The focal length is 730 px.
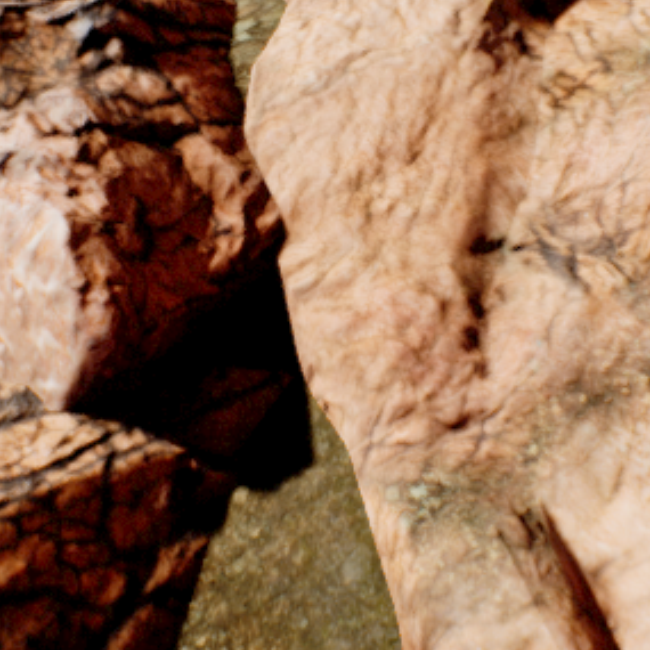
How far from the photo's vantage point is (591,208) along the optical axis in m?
16.0

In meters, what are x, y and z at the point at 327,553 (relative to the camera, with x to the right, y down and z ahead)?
(0.05, 4.48, 16.30)

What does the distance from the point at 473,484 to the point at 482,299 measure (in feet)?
12.8

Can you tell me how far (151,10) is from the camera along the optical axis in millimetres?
19119

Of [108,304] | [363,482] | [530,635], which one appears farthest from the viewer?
[363,482]

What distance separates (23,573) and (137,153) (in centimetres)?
911

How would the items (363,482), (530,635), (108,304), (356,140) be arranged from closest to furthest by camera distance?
(530,635), (108,304), (363,482), (356,140)

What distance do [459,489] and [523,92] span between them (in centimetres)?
951

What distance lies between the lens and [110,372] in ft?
53.8

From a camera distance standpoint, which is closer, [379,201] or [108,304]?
[108,304]

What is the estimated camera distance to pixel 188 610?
16.4 m

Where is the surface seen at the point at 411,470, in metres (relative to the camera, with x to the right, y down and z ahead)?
(1.77, 2.81, 15.86)

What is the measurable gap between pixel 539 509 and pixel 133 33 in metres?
14.8

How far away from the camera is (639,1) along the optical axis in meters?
17.7

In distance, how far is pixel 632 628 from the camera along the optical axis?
1390 centimetres

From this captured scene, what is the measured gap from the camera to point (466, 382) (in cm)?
1659

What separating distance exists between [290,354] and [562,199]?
744 centimetres

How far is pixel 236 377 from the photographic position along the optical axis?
17.9 m

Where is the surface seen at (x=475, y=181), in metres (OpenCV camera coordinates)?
(3.59, -3.46, 17.03)

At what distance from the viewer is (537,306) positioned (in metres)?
16.1

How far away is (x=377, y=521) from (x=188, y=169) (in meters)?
9.18

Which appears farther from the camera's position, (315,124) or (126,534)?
(315,124)

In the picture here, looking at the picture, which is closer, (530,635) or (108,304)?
(530,635)
